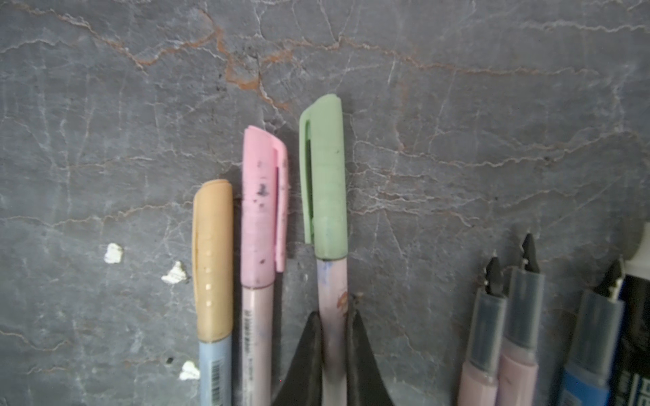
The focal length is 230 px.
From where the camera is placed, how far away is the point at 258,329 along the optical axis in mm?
89

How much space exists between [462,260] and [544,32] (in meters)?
0.093

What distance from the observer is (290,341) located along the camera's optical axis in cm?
9.9

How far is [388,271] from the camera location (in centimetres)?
9.7

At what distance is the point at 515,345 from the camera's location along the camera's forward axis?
0.284 ft

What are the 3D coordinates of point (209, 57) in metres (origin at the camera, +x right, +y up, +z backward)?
(-0.054, 0.056, -0.100)

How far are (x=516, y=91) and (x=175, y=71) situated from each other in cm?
14.4

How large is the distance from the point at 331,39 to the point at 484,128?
0.073 meters

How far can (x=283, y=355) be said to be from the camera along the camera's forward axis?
9.9 cm

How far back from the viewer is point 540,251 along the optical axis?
0.094 metres

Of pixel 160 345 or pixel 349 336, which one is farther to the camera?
pixel 160 345

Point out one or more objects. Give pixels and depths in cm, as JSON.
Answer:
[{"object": "pink cap", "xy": [260, 207], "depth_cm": 8.6}, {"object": "orange cap", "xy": [212, 260], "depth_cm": 8.7}]

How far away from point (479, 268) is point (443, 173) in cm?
4.0

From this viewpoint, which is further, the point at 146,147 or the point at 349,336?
the point at 146,147

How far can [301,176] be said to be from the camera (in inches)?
3.77

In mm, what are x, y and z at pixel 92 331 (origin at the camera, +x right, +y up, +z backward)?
(-108, -57, -103)

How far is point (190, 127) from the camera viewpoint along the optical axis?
10.0 centimetres
